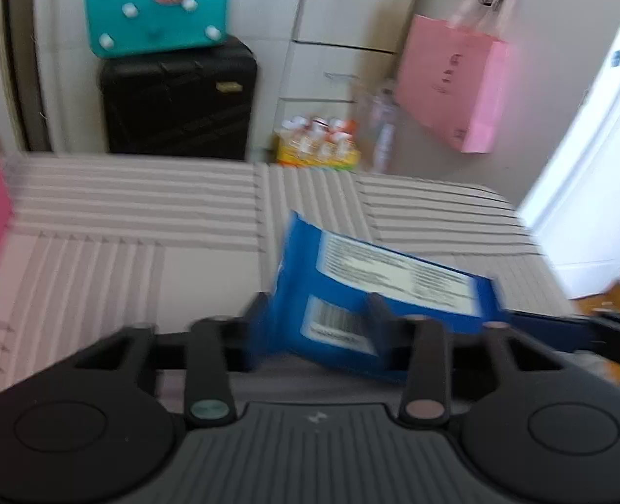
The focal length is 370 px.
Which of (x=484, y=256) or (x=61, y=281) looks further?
(x=484, y=256)

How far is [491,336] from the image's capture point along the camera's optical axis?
0.09 meters

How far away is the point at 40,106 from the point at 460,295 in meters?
1.09

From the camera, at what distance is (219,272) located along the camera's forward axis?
0.18 metres

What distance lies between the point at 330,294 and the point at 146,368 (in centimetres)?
10.0

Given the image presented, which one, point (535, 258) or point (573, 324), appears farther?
point (535, 258)

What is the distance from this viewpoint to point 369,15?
2.865ft

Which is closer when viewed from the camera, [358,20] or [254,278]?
[254,278]

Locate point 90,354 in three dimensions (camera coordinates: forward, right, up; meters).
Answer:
(0.077, -0.055, -0.027)

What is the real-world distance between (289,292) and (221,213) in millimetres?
78

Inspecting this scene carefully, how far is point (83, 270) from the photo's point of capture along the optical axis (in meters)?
0.16

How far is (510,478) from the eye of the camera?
4.2 cm

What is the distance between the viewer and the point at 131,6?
1.720 feet

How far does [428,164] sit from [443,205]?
0.73m

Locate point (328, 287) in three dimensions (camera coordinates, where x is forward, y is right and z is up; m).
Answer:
(0.169, 0.009, -0.017)

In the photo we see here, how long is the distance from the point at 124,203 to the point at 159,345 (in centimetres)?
13.8

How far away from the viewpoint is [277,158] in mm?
1093

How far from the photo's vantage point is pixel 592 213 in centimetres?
73.2

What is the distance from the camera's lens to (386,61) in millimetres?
1013

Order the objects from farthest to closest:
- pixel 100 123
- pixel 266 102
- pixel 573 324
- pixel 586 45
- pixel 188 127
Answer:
pixel 266 102 → pixel 100 123 → pixel 188 127 → pixel 586 45 → pixel 573 324

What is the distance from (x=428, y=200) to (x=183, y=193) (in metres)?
0.18

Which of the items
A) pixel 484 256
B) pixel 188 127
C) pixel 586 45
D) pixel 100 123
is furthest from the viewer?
pixel 100 123

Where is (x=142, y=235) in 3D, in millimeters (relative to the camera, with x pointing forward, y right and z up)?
(187, -92, 8)
